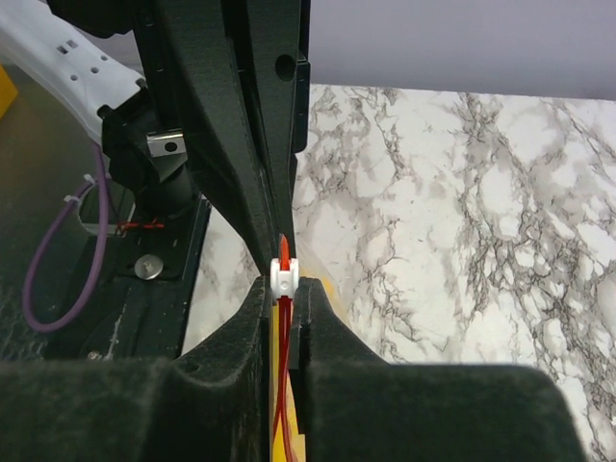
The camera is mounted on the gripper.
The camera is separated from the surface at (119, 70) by 15 inches.
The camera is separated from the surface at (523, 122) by 23 inches.
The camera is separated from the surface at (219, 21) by 5 inches.
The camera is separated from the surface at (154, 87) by 7 inches.
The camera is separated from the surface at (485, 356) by 16 inches.
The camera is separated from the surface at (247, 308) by 4 inches.
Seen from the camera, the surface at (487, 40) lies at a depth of 24 inches.
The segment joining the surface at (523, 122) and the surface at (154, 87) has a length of 22 inches.
